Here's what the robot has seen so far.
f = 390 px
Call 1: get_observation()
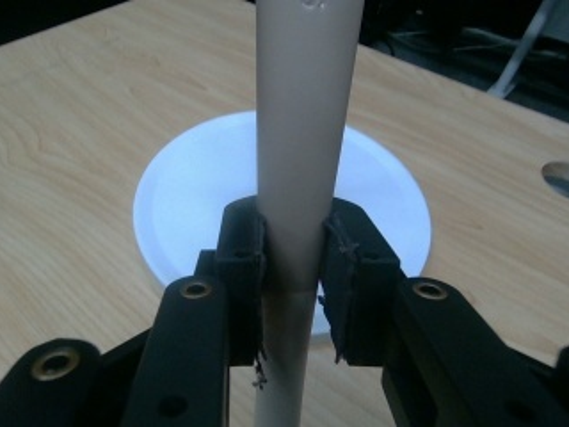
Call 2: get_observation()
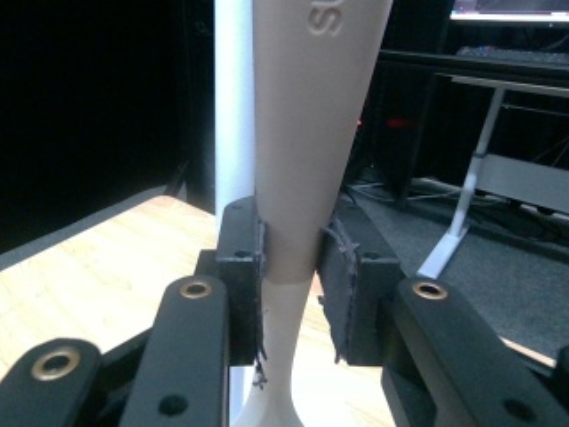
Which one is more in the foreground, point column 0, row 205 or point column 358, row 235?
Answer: point column 358, row 235
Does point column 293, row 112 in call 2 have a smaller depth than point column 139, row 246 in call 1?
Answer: yes
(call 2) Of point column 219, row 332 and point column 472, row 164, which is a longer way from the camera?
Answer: point column 472, row 164
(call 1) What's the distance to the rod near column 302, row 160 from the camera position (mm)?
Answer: 78
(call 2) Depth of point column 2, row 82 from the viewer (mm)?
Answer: 1133
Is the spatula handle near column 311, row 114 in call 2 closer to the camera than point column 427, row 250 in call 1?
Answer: yes
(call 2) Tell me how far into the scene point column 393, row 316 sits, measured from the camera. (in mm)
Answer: 73
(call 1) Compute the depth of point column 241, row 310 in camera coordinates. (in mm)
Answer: 78
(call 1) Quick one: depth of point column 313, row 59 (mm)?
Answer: 68
